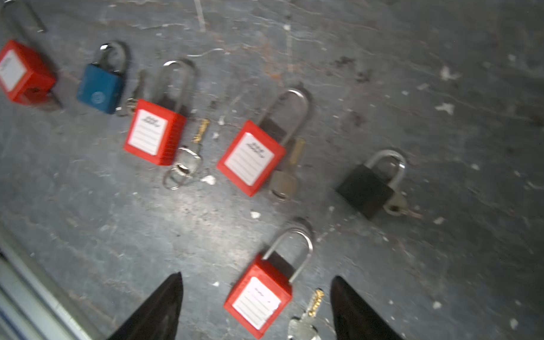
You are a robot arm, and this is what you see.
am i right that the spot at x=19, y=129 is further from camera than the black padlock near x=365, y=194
Yes.

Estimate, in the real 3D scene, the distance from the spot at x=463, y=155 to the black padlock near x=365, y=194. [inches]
~3.0 inches.

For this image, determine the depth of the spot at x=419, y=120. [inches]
~6.5 inches.

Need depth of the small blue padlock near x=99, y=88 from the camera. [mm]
~175 millimeters.

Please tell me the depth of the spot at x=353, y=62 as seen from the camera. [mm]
~169 millimeters.

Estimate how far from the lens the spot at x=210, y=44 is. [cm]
~17.9 centimeters.

